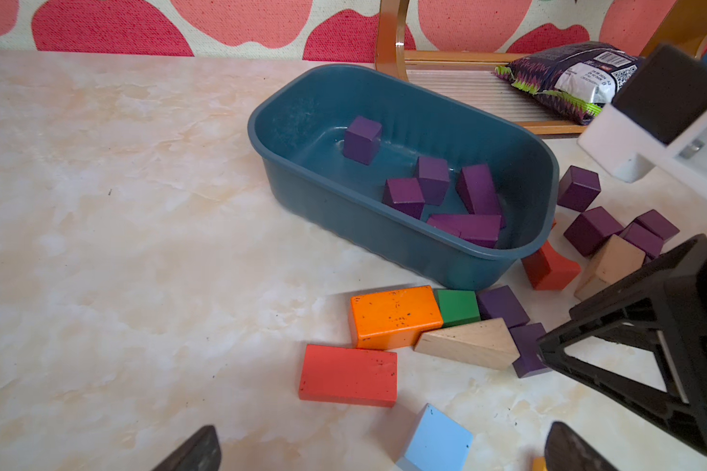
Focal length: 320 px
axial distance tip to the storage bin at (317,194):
0.17m
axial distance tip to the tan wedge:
0.10m
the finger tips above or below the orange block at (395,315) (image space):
below
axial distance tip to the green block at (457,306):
0.13m
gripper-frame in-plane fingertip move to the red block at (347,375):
0.02m left / 0.06m down
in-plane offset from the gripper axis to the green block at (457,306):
0.06m right / 0.05m down
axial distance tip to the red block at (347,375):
0.08m
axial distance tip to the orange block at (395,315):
0.11m
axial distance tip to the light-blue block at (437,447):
0.05m
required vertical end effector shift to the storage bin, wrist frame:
0.02m up
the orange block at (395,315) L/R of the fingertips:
right
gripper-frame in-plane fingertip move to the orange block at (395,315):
0.01m right / 0.04m down
